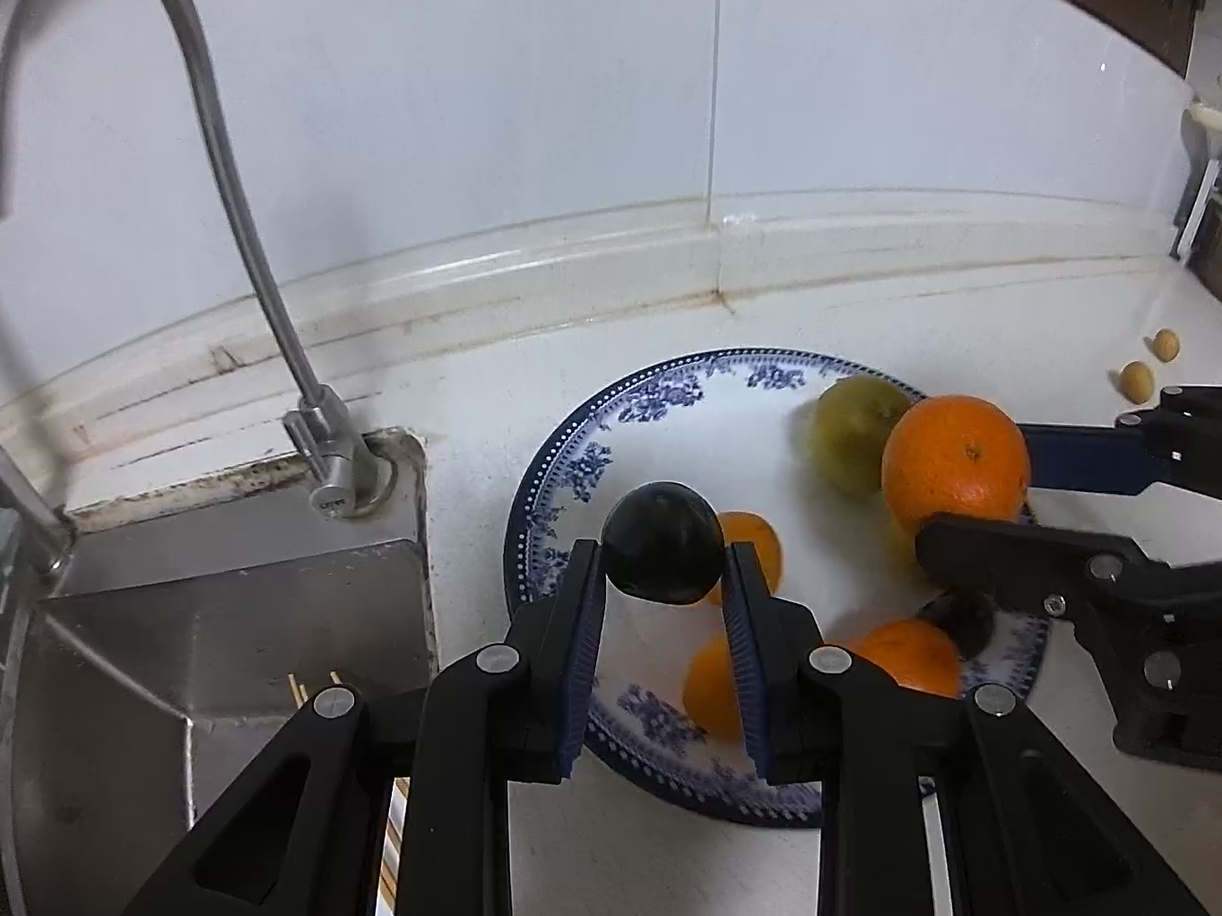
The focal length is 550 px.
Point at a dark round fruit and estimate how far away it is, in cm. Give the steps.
Pixel: (663, 542)
Opposite edges: (600, 543), (724, 543)
Span in pixels = 724 − 600 = 124 px
Real span ≈ 2.8 cm
Depth = focal length × real span ÷ span in pixels = 550 × 2.8 ÷ 124 = 12.4 cm
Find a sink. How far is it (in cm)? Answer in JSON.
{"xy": [220, 615], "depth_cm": 19.2}
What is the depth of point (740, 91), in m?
0.267
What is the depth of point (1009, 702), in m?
0.062
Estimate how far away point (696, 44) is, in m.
0.241
